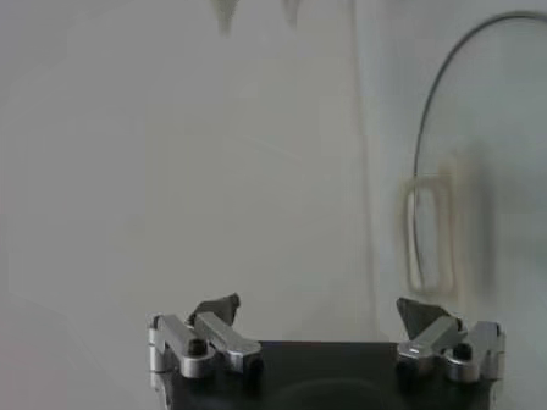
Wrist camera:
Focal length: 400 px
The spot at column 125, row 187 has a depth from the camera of 66cm.
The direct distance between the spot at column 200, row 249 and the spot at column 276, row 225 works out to 13cm.
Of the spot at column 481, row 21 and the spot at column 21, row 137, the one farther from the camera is the spot at column 21, row 137.
